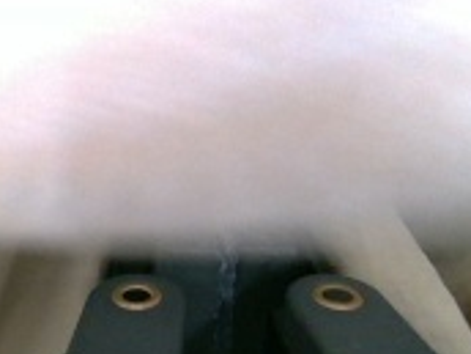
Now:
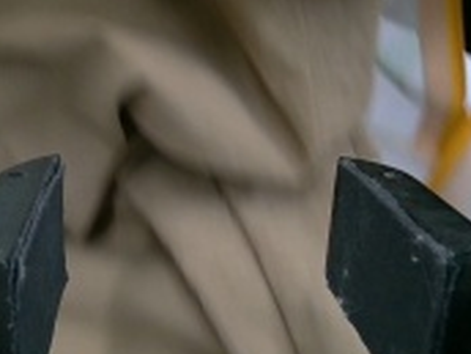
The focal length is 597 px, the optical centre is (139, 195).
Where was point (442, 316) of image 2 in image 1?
on the gripper
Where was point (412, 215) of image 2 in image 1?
on the gripper
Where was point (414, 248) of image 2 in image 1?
on the gripper
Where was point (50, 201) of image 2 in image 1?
on the gripper
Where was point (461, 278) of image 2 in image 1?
on the gripper
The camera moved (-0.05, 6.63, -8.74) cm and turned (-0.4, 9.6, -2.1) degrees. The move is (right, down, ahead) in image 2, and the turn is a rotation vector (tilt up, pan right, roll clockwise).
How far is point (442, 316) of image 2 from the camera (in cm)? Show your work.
Same point in image 1: it moves with the camera, so can't triangulate
Estimated depth ≈ 7.4 cm
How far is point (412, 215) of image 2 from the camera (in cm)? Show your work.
Same point in image 1: it moves with the camera, so can't triangulate
Estimated depth ≈ 8.3 cm
